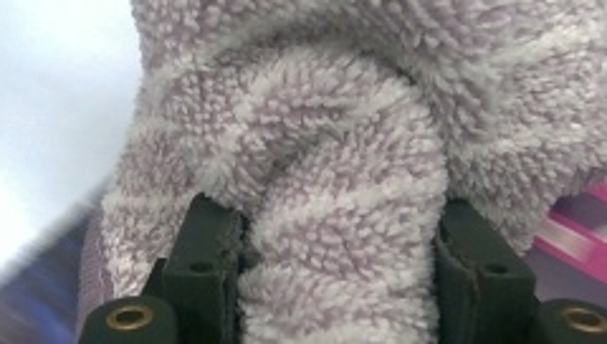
Operator: Farther one, the towel at pixel x=403, y=99 or the spot at x=11, y=216?
1: the spot at x=11, y=216
2: the towel at pixel x=403, y=99
Robot: 1
Operator: Farther one, the spot at x=36, y=264 or the spot at x=137, y=284?
1: the spot at x=137, y=284
2: the spot at x=36, y=264
Robot: 2
Operator: Farther one, the spot at x=89, y=102 or the spot at x=319, y=266?
1: the spot at x=89, y=102
2: the spot at x=319, y=266
Robot: 1
Operator: depth of the spot at x=223, y=307
1: 72 mm
2: 115 mm
Robot: 1
Operator: Find the depth of the spot at x=560, y=307.
1: 141 mm
2: 273 mm
3: 37 mm
4: 72 mm
Robot: 4
Operator: Give me the direct distance from the spot at x=89, y=102 to the spot at x=137, y=284.
1: 77 mm
2: 127 mm
Robot: 1
Operator: Distance of the towel at pixel x=403, y=99 relative to the spot at x=36, y=264?
1: 53 mm
2: 34 mm
3: 83 mm
4: 21 mm
Robot: 3
Operator: Distance from the spot at x=11, y=216 to the spot at x=223, y=307?
1: 154 mm
2: 84 mm
Robot: 2
